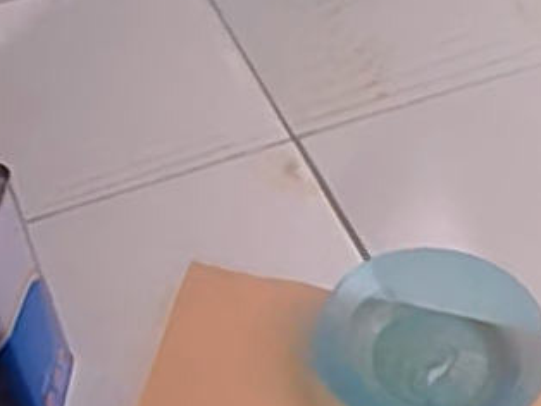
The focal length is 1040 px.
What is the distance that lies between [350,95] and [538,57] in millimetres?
220

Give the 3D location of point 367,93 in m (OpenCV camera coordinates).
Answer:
(0.103, -0.116, 1.097)

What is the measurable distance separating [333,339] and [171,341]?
95mm

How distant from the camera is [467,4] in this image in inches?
47.14

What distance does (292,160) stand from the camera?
1.044 meters

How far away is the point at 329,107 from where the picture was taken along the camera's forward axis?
1081 mm

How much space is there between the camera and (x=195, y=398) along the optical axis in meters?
0.584

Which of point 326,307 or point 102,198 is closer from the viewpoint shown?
point 326,307

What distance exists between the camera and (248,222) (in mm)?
1020

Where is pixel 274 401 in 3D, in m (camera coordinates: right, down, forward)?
(0.002, 0.109, 0.579)

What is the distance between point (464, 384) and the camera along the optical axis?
1.952ft

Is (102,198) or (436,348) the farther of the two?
(102,198)

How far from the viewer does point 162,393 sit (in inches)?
23.34

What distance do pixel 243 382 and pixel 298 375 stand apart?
31 millimetres

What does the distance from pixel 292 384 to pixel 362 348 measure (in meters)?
0.052

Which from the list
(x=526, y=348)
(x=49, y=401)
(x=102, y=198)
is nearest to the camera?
(x=526, y=348)

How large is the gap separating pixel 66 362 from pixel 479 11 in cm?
62.7

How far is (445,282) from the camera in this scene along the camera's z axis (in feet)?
2.057

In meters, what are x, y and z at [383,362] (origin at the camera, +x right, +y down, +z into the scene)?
(0.065, 0.092, 0.612)

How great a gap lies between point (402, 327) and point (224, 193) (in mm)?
432

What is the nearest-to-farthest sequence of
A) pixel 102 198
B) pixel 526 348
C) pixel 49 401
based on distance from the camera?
1. pixel 526 348
2. pixel 49 401
3. pixel 102 198

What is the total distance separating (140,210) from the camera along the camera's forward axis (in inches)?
40.26
